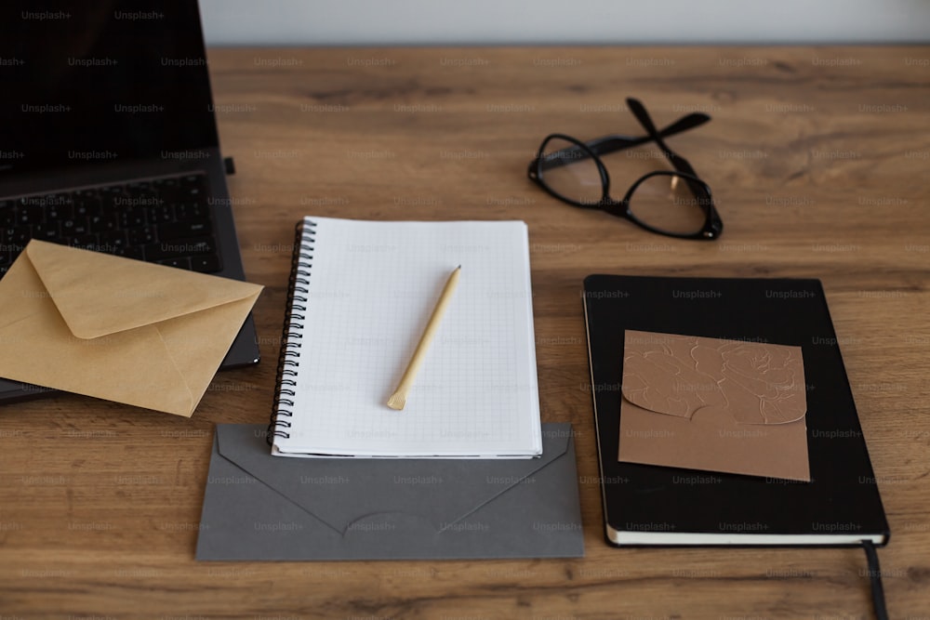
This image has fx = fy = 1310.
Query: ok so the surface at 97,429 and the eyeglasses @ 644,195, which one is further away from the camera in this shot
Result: eyeglasses @ 644,195
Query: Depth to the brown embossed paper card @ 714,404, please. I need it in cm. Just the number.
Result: 77.3
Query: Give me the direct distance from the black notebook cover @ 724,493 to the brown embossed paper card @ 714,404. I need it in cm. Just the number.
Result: 5.8
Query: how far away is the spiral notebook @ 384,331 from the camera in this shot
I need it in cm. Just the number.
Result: 81.8
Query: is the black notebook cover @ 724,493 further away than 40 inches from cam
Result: no
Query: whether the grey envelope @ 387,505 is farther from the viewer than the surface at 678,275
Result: no
